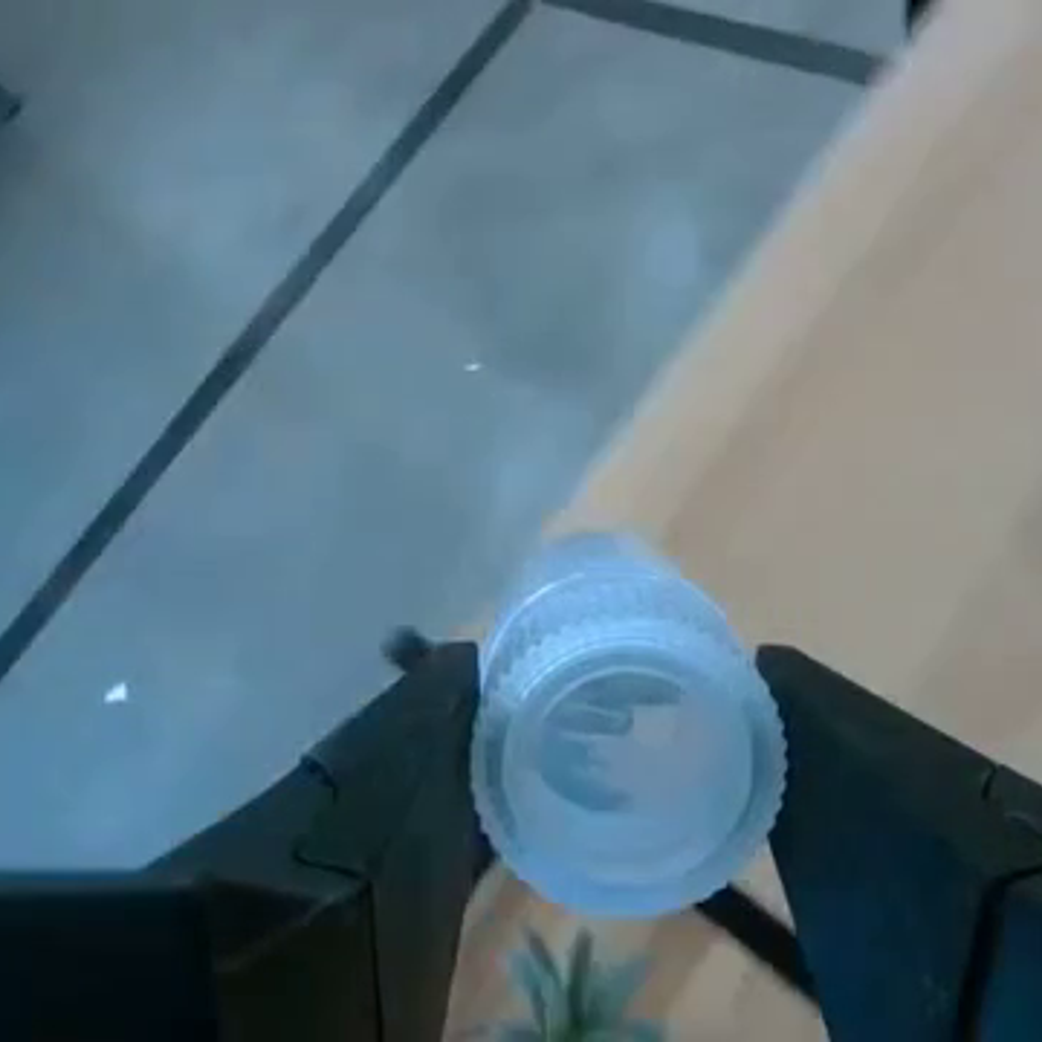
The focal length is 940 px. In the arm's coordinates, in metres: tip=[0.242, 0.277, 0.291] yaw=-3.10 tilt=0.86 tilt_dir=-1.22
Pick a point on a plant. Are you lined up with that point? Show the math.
Plant: at (583, 997)
Where the gripper would land if it went straight down: (634, 692)
Error right in the picture ≈ -0.083 m
Error up in the picture ≈ -0.035 m
Picture right, in the arm's axes = (cos(yaw), sin(yaw)) = (cos(-3.10), sin(-3.10)) = (-0.999, -0.042)
Picture up, in the arm's axes = (-sin(yaw), cos(yaw)) = (0.042, -0.999)
Move = error right × picture right + error up × picture up = -0.083 × (-0.999, -0.042) + (-0.035) × (0.042, -0.999) = (0.081, 0.038) m
Target = tip + move = (0.242, 0.277) + (0.081, 0.038) = (0.323, 0.315) m
Length of the move = √(0.081² + 0.038²) = 0.089 m
Lined up (within 0.02 m)? 0.089 ≥ 0.02, so no
